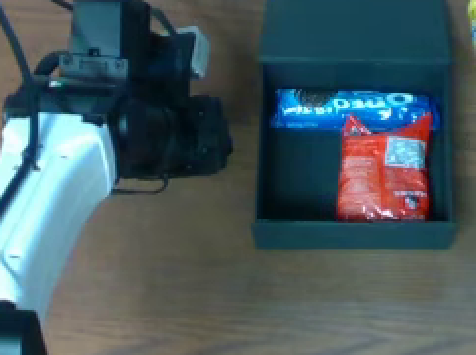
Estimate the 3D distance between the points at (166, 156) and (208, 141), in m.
0.040
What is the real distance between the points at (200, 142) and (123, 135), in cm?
15.4
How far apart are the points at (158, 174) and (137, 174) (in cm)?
2.3
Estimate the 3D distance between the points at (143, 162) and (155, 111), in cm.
4.3
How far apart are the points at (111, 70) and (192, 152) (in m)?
0.128
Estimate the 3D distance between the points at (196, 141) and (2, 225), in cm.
28.6
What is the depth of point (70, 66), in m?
0.664
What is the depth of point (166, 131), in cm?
73.3
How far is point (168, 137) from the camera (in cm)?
73.7
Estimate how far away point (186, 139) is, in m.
0.761
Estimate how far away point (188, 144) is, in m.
0.766
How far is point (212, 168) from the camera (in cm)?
76.8
